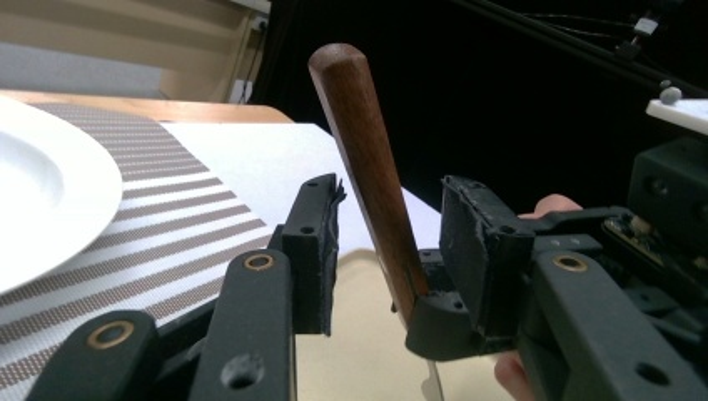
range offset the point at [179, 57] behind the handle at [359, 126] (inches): 57.4
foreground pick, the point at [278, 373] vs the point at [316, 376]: point at [278, 373]
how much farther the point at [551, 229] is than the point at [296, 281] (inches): 3.1
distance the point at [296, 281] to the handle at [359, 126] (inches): 1.9
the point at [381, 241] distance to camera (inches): 4.5
